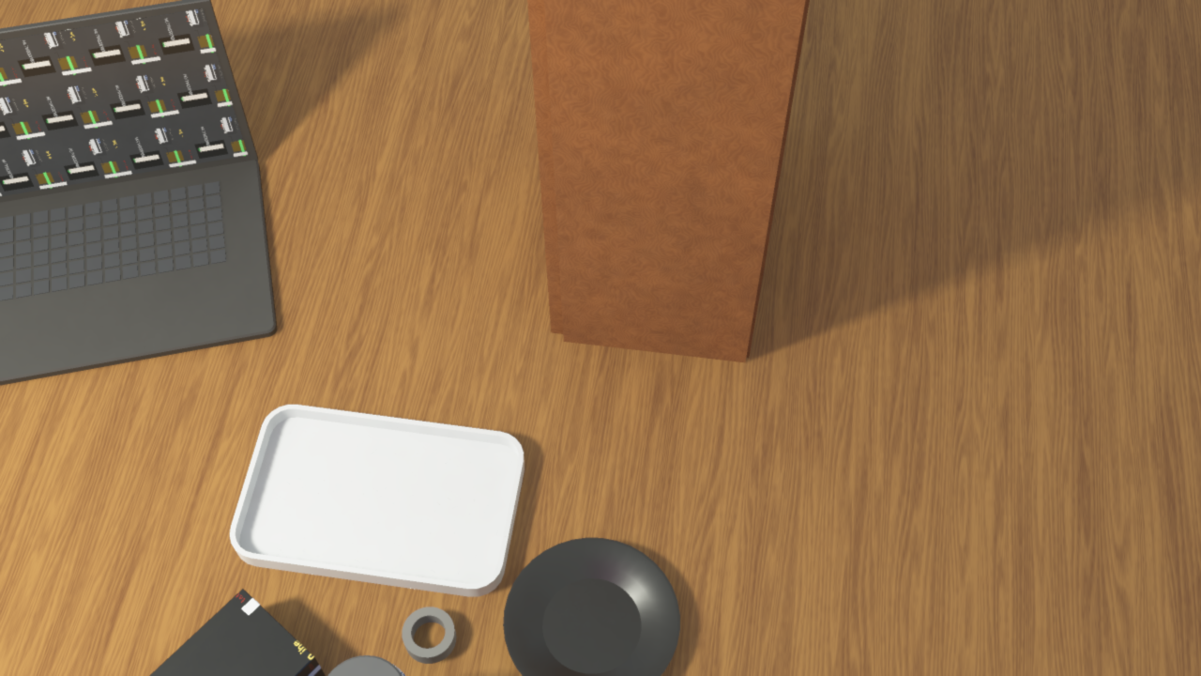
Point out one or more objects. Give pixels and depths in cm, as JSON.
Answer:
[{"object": "tray", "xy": [380, 500], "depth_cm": 139.1}, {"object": "laptop", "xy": [126, 193], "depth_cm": 157.6}]

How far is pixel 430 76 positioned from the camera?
1.678 metres

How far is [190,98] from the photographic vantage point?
4.988 ft

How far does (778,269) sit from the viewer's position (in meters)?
1.532

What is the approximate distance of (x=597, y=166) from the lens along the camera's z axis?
122.0 cm

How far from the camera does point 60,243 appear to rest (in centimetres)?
154.0

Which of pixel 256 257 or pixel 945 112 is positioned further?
pixel 945 112

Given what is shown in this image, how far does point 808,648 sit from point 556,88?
1.879ft

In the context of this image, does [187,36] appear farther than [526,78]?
No

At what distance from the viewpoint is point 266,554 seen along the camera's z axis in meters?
1.363

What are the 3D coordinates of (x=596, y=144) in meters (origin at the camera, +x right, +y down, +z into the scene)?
(-0.004, -0.165, 1.193)

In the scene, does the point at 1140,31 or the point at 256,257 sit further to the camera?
the point at 1140,31

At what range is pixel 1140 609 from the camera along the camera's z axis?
1.331 m

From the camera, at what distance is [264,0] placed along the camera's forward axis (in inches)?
68.62

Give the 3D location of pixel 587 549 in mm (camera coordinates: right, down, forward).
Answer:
(-12, 204, 1350)

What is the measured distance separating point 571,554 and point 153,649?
15.89 inches

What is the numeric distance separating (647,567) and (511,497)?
15.0 cm

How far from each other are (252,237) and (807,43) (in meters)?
0.699
